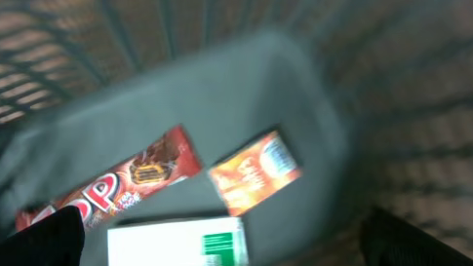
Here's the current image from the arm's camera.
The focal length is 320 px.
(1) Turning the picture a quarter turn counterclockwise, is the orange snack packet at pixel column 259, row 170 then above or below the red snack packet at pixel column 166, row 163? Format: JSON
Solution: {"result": "above"}
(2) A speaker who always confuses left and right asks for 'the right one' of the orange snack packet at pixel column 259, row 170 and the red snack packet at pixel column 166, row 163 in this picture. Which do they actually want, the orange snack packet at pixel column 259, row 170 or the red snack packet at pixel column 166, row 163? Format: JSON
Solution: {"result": "the red snack packet"}
